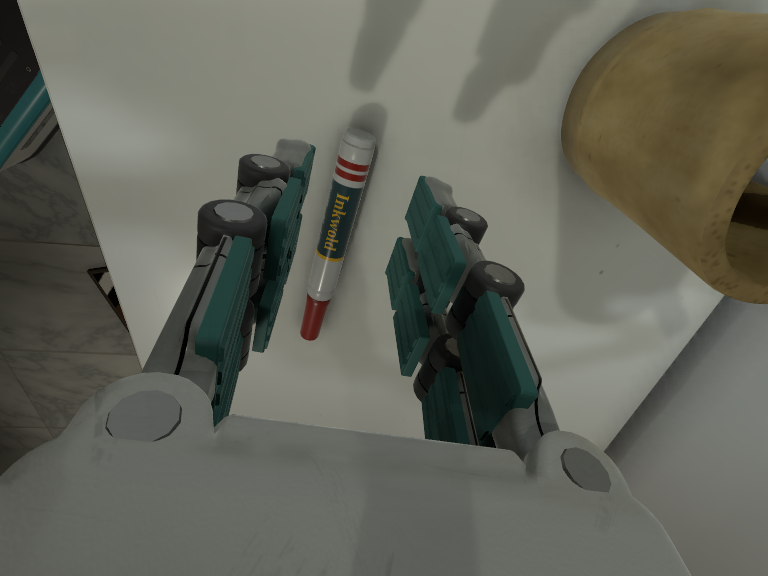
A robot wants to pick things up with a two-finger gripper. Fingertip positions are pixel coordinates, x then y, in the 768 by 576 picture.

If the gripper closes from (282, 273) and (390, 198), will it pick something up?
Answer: Yes

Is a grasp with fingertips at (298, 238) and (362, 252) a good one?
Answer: Yes

